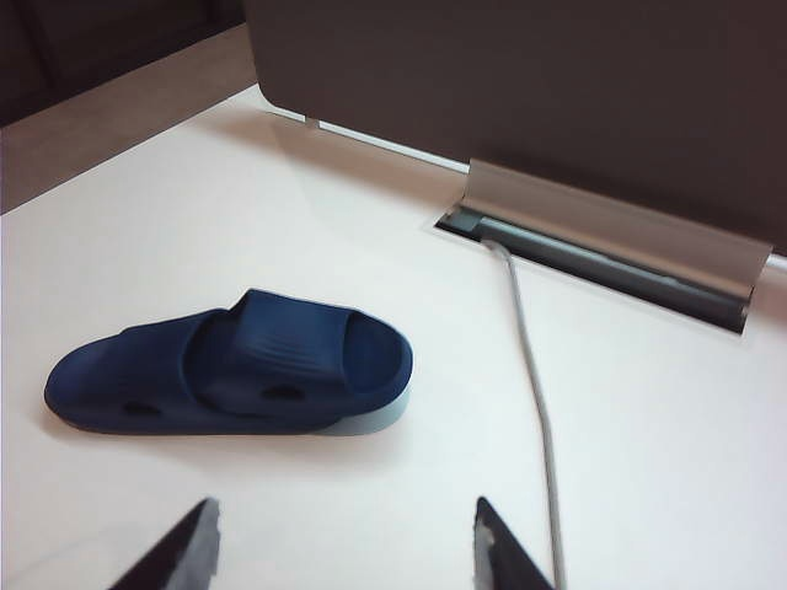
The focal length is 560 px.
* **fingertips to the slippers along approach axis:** 28.5 cm
